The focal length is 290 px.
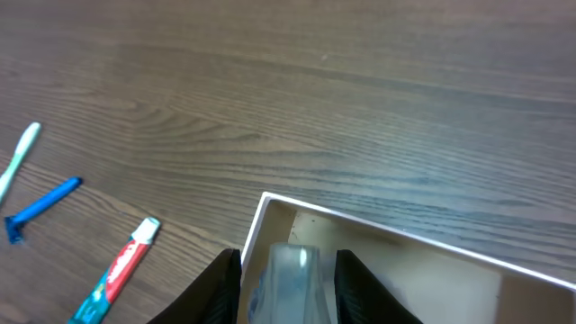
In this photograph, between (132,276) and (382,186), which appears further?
(132,276)

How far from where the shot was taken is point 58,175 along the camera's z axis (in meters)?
0.39

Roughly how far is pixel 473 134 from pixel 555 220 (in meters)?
0.09

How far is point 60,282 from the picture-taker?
34.1 cm

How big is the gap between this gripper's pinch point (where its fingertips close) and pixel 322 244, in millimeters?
194

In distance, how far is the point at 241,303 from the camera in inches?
7.63

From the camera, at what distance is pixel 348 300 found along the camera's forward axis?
0.244 ft

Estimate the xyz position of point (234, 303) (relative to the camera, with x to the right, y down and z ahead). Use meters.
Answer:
(-0.015, 0.043, 0.088)

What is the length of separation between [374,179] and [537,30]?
217mm

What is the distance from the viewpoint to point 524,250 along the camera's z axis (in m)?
0.24

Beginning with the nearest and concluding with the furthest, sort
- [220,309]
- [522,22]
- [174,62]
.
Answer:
[220,309] → [522,22] → [174,62]

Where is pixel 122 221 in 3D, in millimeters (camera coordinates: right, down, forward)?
(-192, 72, 343)

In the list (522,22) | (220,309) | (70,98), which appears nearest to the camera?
(220,309)

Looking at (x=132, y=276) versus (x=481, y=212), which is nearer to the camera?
(x=481, y=212)

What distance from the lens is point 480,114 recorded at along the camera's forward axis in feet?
0.91

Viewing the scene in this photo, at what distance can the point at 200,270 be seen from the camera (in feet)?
0.99

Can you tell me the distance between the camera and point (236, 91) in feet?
1.16

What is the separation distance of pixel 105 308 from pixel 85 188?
0.494 ft

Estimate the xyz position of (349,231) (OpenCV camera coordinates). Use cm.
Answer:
(6.1, 6.7, 27.7)

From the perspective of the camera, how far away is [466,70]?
290 mm

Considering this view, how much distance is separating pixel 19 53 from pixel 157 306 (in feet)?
1.59

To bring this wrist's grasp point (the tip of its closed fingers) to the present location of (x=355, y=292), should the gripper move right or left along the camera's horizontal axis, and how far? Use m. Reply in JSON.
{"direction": "right", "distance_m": 0.016}

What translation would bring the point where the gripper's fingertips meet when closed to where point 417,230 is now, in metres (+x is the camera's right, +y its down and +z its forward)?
(0.120, 0.029, 0.169)

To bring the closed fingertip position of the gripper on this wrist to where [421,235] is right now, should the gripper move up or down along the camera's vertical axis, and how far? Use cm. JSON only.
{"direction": "down", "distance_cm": 3.2}

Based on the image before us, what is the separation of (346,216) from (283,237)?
96 millimetres

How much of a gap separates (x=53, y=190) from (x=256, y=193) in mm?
264

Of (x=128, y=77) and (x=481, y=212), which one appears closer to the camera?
(x=481, y=212)
